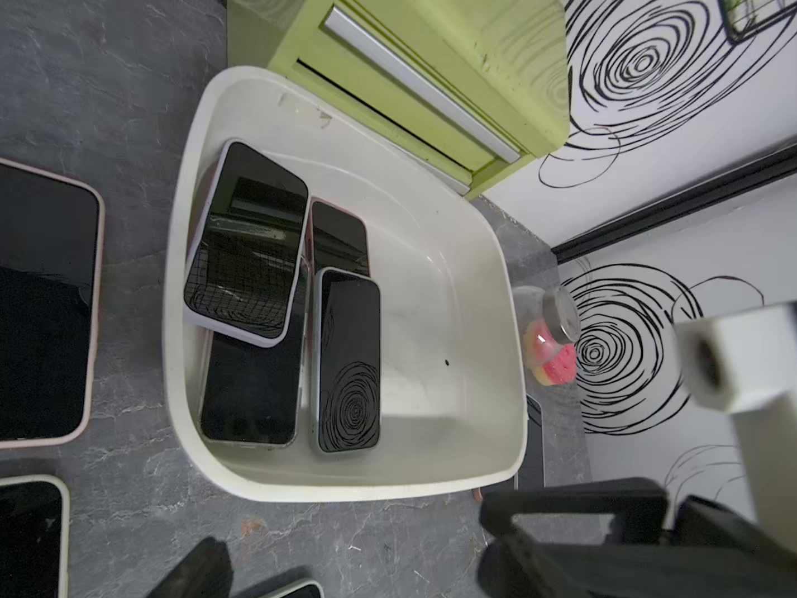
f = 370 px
What is the two-direction offset between the gripper axis and the lilac-cased phone near (244,244) (millimetres)? Digits only. Positive means left and up.
(88, 21)
Along the gripper's forward direction, how far do the fingertips have left to the lilac-cased phone near (244,244) (millimetres)? Digits only.
216
